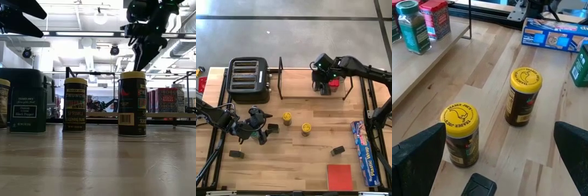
Identify whether the red tin seen at column 435, row 19 is left or right of the gripper in the image.
left
Project the fingertip-to-red tin seen at column 435, row 19 vector onto the approach axis: how long is it, in cm? Leave out the unit.
36.8
